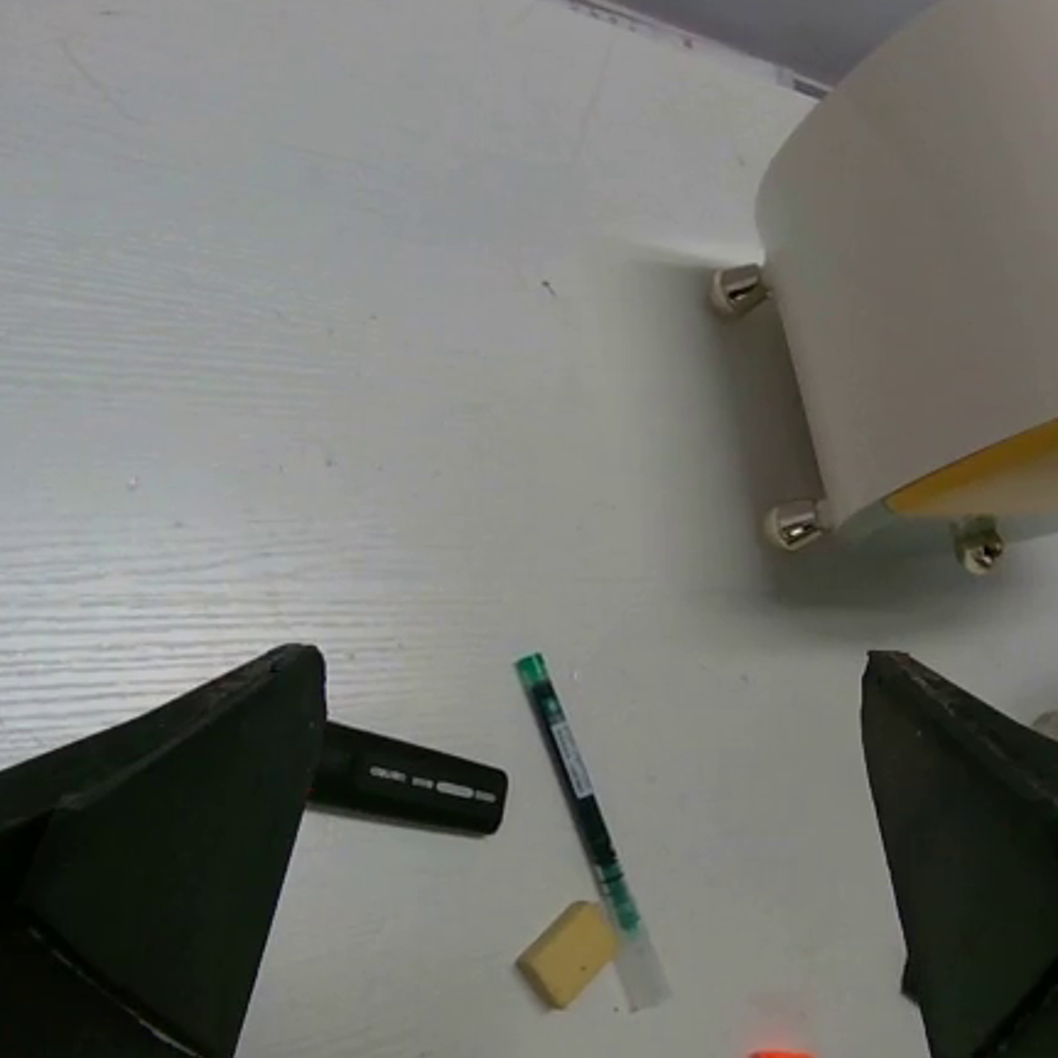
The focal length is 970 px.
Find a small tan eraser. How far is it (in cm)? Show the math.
Pixel: (560, 963)
Edge pixels: (535, 989), (605, 920)
Apparent span = √((605 − 535)² + (989 − 920)²) = 98 px
Real span ≈ 3.5 cm
Depth = focal length × real span / apparent span = 970 × 3.5 / 98 = 34.6 cm
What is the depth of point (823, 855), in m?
0.439
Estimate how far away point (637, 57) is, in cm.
52.1
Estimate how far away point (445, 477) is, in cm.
38.7
